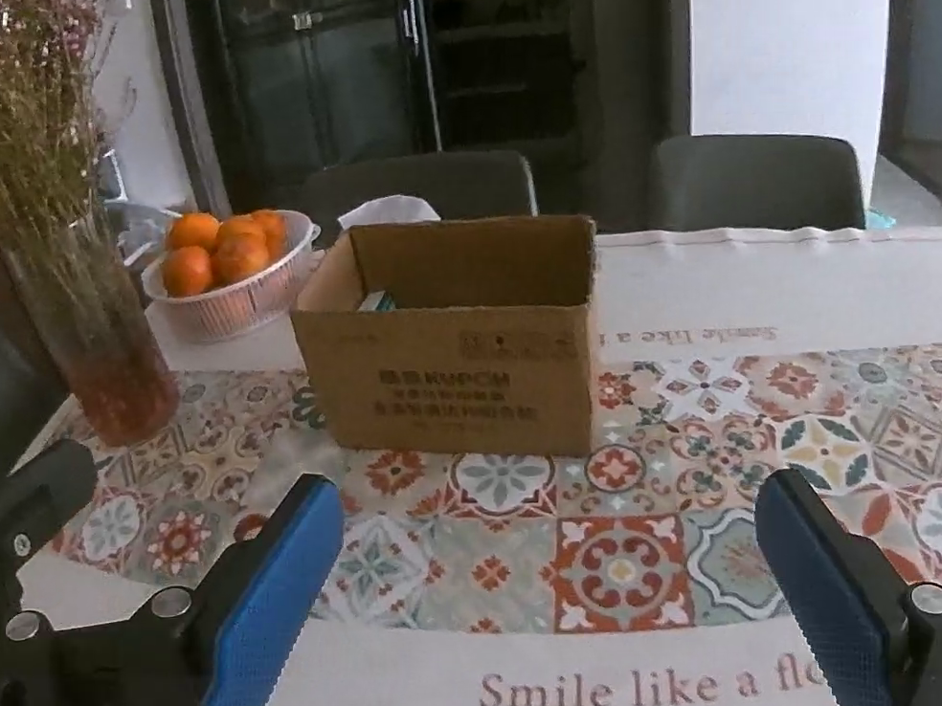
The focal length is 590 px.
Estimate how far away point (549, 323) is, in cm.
40.7
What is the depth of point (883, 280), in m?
0.687
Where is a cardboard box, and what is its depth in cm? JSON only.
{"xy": [477, 360], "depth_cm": 43.2}
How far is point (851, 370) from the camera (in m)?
0.547
